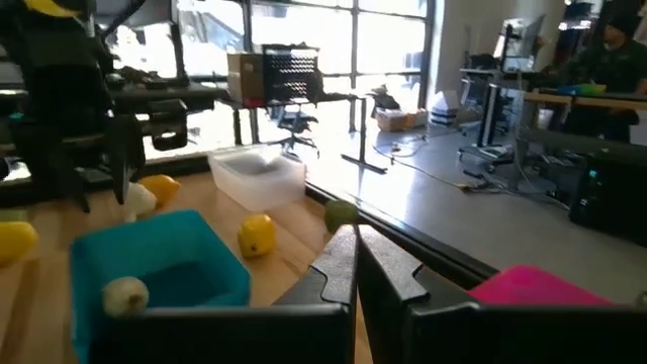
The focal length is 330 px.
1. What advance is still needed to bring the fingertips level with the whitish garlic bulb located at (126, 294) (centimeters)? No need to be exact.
In the gripper's forward direction, the gap from the tips to the whitish garlic bulb located at (126, 294) measures 15 cm.
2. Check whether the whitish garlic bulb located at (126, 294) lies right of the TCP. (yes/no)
no
